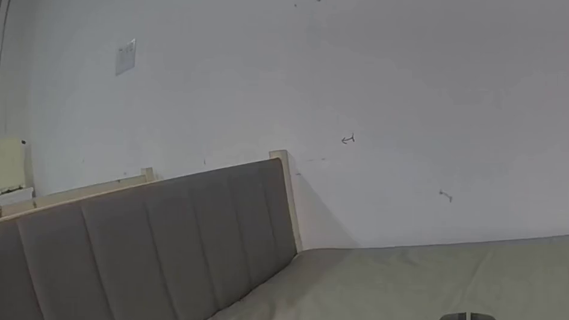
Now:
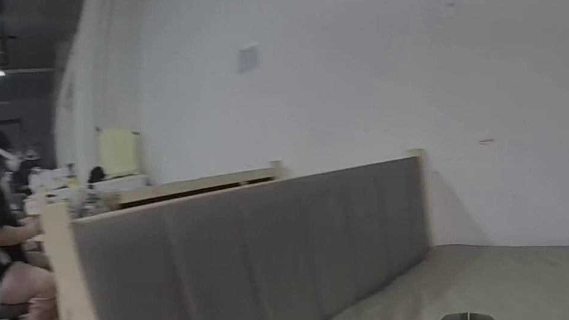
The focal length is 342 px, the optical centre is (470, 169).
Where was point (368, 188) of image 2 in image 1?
[221, 193]
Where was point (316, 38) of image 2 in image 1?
[187, 35]
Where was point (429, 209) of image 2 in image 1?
[294, 213]
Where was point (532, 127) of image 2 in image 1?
[392, 125]
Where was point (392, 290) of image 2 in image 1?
[251, 300]
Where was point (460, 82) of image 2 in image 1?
[321, 80]
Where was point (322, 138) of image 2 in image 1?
[190, 142]
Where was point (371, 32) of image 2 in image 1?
[238, 28]
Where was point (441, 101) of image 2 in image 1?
[302, 100]
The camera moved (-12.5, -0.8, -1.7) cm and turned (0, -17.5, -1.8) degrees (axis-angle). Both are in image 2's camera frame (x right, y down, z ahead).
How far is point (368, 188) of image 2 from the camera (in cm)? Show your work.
Match in image 1: (221, 193)
Lens distortion: too large to triangulate
Estimated depth ~ 96.9 cm
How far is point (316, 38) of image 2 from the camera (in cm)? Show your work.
Match in image 1: (187, 35)
Lens distortion: too large to triangulate
Estimated depth ~ 148.3 cm
